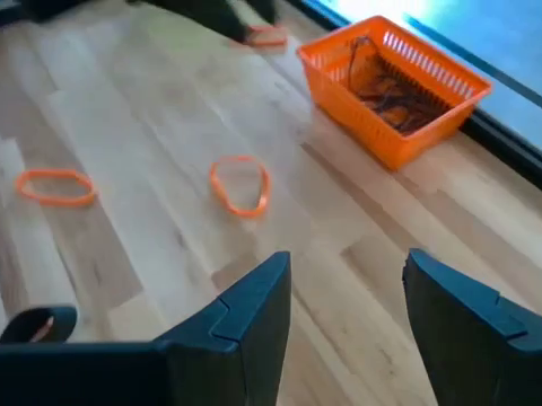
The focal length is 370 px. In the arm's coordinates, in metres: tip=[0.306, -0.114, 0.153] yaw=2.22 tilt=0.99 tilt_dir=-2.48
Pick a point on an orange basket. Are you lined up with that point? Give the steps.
Orange basket: pixel (337, 56)
Spot straight below the gripper: (337, 375)
Error right in the picture ≈ 0.007 m
Error up in the picture ≈ 0.292 m
Picture right, in the arm's axes = (cos(yaw), sin(yaw)) = (cos(2.22), sin(2.22)) = (-0.605, 0.797)
Picture up, in the arm's axes = (-sin(yaw), cos(yaw)) = (-0.797, -0.605)
Move = error right * picture right + error up * picture up = 0.007 * (-0.605, 0.797) + 0.292 * (-0.797, -0.605) = (-0.237, -0.171) m
Goal = tip + move = (0.306, -0.114) + (-0.237, -0.171) = (0.069, -0.285) m
Length of the move = sqrt((-0.237)^2 + (-0.171)^2) = 0.292 m
Lined up (within 0.02 m)? 0.292 >= 0.02, so no
